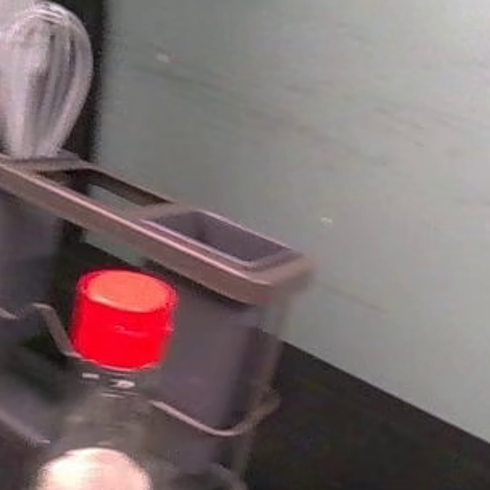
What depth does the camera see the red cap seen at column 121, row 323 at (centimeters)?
19.3 cm.
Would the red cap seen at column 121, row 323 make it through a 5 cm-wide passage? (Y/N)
Y.
